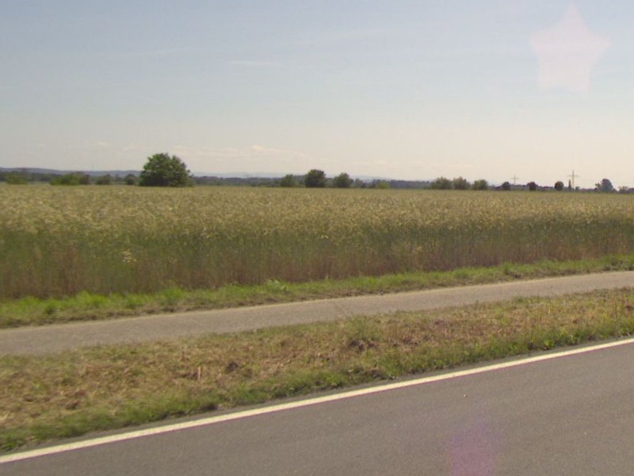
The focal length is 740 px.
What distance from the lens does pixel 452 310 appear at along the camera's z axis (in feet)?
33.3

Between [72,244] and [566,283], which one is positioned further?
[566,283]

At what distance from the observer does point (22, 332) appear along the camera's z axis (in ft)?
33.7

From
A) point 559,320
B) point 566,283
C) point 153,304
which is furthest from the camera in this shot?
point 566,283

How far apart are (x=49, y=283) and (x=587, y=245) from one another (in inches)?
507

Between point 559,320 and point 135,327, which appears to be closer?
point 559,320

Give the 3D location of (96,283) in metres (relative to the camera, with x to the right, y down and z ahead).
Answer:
(-3.48, 0.69, 13.07)

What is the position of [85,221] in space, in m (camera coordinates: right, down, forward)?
(-3.91, -0.29, 13.97)

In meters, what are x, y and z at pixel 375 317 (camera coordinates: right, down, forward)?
(0.77, 0.99, 9.62)

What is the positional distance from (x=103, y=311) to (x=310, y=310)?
2838mm

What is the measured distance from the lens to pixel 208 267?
1396 centimetres

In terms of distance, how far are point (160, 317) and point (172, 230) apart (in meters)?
3.15

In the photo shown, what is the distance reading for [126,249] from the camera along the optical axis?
44.8ft

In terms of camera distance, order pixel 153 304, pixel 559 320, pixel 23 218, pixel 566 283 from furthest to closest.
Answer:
pixel 566 283 > pixel 23 218 > pixel 153 304 > pixel 559 320

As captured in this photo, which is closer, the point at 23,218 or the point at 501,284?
the point at 23,218

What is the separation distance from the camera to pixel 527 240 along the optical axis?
17.8 m

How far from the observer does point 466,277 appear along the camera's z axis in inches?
577

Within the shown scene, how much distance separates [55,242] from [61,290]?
75cm

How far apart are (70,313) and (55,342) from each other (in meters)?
1.85

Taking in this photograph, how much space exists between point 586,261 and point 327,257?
246 inches

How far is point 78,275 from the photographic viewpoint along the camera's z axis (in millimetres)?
13018

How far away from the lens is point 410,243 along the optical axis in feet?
52.1

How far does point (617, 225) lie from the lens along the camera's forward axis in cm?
2012
